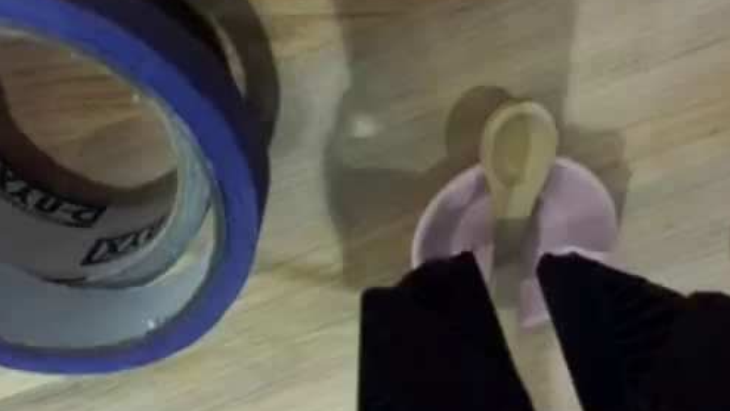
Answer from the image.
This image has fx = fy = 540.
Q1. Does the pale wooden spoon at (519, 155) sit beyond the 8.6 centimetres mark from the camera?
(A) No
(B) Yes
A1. B

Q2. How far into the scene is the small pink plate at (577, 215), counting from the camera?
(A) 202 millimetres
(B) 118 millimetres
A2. A

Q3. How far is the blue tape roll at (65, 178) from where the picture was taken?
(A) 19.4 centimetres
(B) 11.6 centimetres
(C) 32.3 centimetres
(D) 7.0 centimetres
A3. A

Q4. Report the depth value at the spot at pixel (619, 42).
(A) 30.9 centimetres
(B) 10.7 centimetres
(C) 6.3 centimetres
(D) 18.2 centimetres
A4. D

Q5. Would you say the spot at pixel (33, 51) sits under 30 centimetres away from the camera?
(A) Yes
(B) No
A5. A

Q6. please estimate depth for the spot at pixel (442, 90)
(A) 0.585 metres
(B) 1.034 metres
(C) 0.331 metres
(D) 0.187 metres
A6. D

